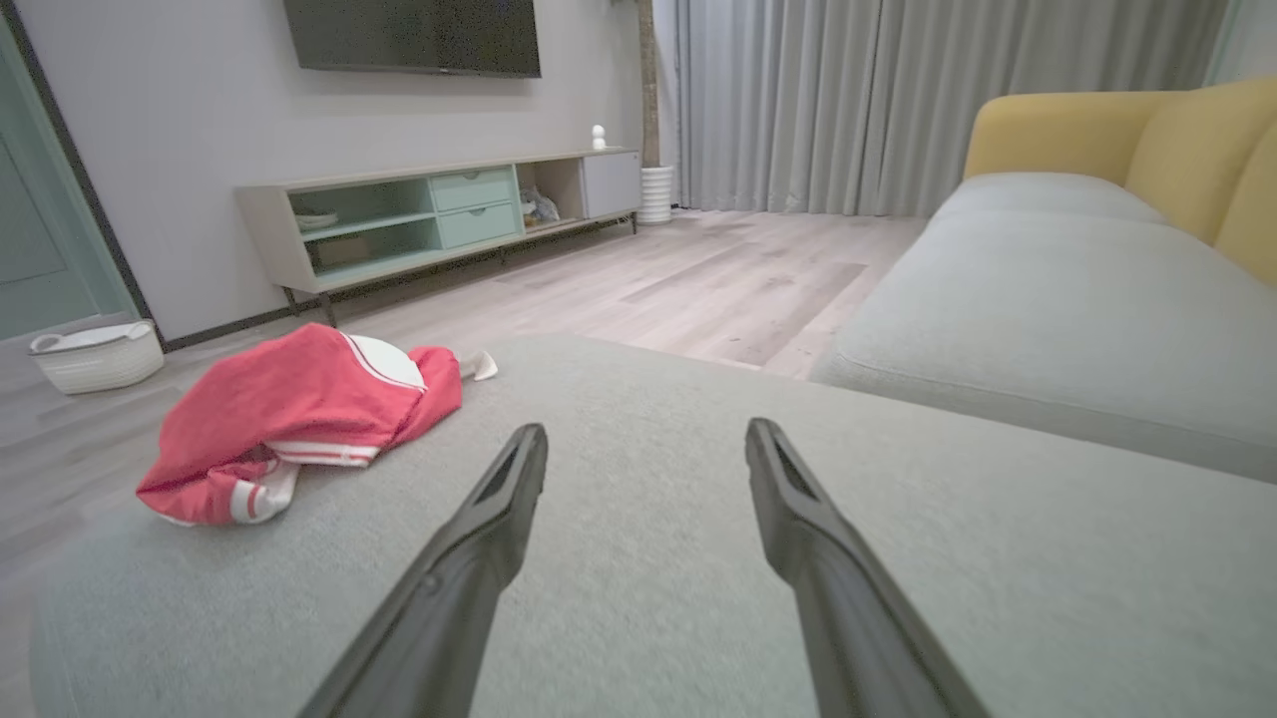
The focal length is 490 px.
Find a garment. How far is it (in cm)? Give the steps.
Position in the image: (298, 414)
Endpoints: (268, 341), (336, 466)
Apparent size = √((336 − 268)² + (466 − 341)²) = 142 px
Actual size ≈ 9.7 cm
Distance from the camera = focal length × actual size ÷ apparent size = 490 × 9.7 ÷ 142 = 33.5 cm
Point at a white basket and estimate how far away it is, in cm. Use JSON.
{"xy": [96, 355], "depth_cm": 139.7}
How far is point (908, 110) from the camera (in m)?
2.98
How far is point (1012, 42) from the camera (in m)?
2.58
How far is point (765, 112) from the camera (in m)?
3.44
